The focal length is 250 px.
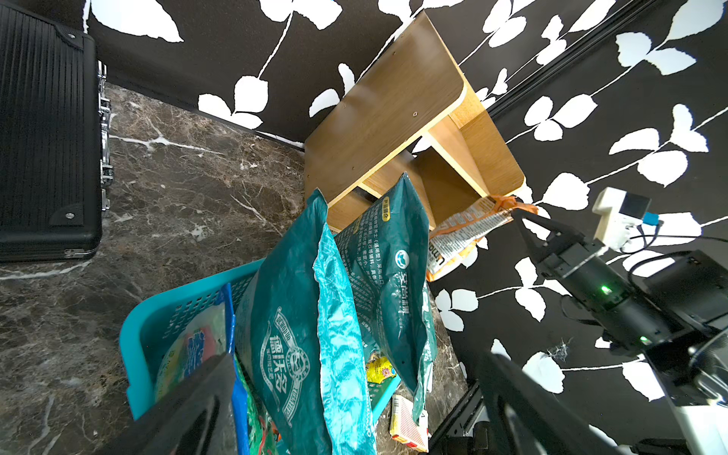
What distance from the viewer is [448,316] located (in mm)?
924

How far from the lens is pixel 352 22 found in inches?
18.77

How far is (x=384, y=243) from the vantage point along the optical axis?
270 millimetres

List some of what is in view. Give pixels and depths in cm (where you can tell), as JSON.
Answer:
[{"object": "shelf", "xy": [385, 110], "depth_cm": 47.1}, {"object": "bag", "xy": [461, 232]}]

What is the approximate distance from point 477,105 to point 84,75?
73.5 cm

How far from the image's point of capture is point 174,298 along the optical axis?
0.840ft

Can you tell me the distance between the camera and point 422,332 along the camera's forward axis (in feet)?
0.768

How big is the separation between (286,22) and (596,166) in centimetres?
83.1

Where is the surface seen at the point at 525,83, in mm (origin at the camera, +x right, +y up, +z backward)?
(518, 398, -786)

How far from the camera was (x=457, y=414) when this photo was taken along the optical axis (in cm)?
64.7

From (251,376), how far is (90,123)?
34.5cm

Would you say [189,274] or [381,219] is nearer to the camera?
[381,219]

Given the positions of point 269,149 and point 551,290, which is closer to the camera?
point 269,149

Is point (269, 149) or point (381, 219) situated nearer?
point (381, 219)

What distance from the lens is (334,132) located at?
598 millimetres

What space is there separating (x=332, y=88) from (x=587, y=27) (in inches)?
27.80

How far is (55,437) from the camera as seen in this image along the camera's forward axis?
23.1 cm

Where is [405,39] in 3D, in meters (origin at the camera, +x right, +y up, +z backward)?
(0.095, 0.341, -0.511)
